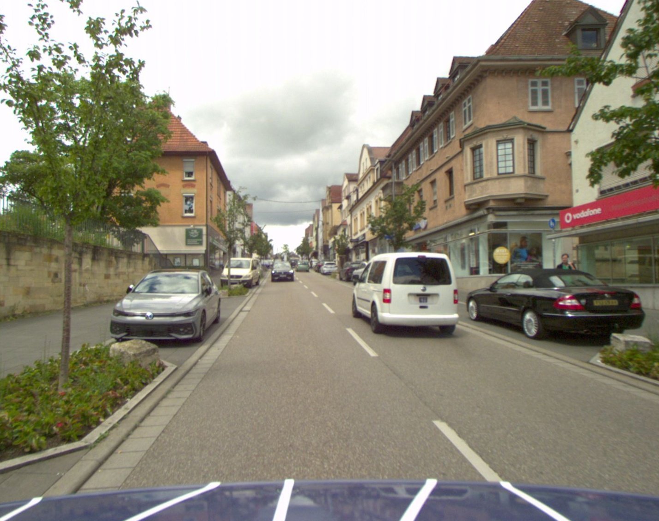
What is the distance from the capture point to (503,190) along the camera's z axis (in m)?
19.6

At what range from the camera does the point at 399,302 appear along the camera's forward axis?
814 centimetres

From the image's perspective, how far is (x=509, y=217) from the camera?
64.7 ft

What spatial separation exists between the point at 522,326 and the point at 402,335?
9.31 ft

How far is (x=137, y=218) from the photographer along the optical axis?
82.3 ft

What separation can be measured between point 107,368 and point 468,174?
1864 centimetres

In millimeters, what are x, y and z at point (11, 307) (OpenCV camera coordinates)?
(-8557, 1247, 10438)

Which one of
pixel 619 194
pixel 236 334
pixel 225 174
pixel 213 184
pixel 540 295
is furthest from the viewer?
pixel 225 174

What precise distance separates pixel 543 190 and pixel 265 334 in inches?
608

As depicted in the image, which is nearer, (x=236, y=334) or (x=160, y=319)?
(x=160, y=319)

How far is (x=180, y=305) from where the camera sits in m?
8.10

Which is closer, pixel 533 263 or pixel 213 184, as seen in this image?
pixel 533 263

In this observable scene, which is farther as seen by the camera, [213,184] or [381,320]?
[213,184]

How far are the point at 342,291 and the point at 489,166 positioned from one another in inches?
372

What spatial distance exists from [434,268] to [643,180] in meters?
4.44

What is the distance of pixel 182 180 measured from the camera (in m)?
36.1

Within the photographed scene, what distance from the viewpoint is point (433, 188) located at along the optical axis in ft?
89.1

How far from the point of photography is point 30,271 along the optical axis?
1115cm

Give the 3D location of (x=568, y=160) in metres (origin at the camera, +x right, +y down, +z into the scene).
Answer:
(10.54, -4.44, 20.12)

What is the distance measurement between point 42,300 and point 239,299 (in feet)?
26.8

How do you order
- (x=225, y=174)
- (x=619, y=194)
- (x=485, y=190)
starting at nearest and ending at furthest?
(x=619, y=194) → (x=485, y=190) → (x=225, y=174)

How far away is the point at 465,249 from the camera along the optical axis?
23.4 meters

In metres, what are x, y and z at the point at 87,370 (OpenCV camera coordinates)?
(-3.74, 1.68, 6.08)
